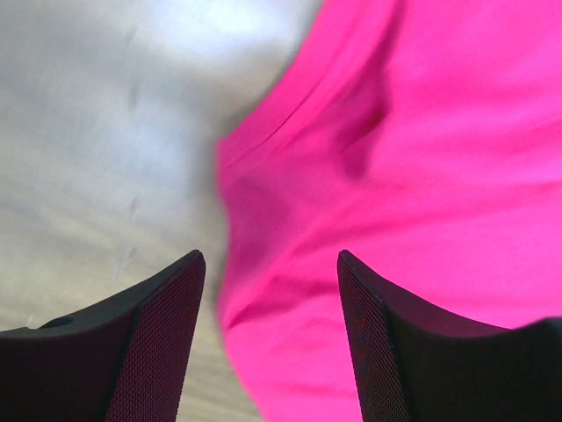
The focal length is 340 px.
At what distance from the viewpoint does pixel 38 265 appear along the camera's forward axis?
0.194m

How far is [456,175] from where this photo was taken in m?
0.193

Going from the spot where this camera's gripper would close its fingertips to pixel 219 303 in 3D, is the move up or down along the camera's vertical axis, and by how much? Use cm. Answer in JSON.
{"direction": "down", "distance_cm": 3.9}

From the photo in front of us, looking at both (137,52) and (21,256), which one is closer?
(137,52)

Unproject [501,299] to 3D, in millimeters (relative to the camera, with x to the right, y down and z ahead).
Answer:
(149, 57, 231)

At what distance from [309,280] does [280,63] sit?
4.86 inches

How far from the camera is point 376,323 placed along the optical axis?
108 mm

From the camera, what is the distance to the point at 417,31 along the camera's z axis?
16.2cm

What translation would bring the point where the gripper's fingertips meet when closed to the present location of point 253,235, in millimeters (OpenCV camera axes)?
(-11, -5, 45)

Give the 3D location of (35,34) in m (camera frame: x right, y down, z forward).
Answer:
(-0.110, -0.081, 0.151)

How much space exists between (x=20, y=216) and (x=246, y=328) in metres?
0.143

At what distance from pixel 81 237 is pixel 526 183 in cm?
25.7

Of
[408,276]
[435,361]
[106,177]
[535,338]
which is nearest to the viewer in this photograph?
[535,338]

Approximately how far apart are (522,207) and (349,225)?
0.107 metres

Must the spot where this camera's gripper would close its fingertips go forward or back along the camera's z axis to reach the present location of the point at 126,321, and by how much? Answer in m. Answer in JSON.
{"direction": "back", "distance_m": 0.062}

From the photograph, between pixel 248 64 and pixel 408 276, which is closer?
pixel 248 64

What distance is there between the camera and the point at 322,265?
208mm

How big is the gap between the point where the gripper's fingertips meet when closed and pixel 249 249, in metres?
0.051

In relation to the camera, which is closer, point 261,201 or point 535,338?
point 535,338

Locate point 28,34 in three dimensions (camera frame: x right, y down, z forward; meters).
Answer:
(-0.113, -0.080, 0.151)

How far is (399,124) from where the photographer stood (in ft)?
0.585

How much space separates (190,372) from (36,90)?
0.190 meters

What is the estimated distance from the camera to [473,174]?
0.194 meters

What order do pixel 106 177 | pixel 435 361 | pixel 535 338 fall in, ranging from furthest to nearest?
pixel 106 177 > pixel 435 361 > pixel 535 338

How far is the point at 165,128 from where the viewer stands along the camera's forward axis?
0.565ft

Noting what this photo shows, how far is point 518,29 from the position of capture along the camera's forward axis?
0.169 metres

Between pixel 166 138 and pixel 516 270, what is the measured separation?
0.232 metres
